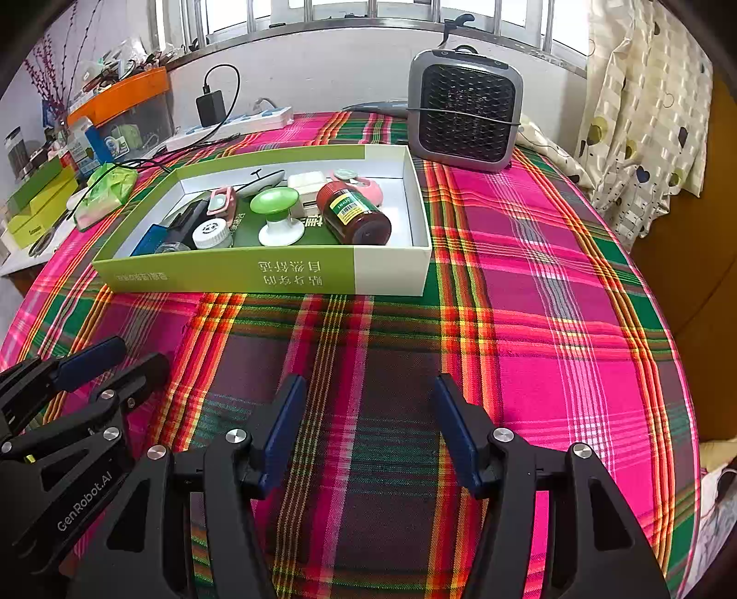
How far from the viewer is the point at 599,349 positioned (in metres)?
0.131

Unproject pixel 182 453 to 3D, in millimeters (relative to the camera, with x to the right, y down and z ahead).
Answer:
(-58, 45, 66)

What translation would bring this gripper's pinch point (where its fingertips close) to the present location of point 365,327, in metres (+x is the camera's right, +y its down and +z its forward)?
(-0.002, -0.027, 0.016)

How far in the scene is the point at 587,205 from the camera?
0.822 ft

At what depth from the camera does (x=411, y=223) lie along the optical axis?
0.641 feet

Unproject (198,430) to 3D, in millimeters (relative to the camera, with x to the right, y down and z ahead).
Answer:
(-80, 58, 109)

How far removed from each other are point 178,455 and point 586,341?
0.684 ft

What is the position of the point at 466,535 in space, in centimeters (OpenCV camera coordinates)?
(4.0, 9.1, 8.2)

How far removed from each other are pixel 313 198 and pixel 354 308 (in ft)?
0.319

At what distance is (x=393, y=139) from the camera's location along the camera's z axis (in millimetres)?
327

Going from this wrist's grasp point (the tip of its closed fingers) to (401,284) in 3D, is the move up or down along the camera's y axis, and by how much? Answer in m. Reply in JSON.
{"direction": "up", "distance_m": 0.050}

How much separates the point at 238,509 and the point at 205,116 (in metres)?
0.574

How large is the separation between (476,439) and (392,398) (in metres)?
0.052

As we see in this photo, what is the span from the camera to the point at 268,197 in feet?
0.549

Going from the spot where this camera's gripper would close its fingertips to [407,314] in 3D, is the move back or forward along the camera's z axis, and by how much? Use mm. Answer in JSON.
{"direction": "forward", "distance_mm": 21}

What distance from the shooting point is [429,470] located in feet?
0.332

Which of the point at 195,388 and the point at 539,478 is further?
the point at 195,388

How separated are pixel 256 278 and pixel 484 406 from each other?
0.439 feet

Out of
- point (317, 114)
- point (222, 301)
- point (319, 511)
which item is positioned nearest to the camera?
point (319, 511)

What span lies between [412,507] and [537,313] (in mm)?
128

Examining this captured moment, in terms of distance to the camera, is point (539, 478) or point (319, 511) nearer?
point (539, 478)

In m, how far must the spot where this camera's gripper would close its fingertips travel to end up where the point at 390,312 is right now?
0.043

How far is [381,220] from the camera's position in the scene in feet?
0.516

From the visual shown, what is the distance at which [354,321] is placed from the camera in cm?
14.7

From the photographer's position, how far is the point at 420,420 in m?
0.115

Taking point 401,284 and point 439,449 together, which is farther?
point 401,284

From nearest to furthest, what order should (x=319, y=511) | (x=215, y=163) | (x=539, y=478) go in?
(x=539, y=478) < (x=319, y=511) < (x=215, y=163)
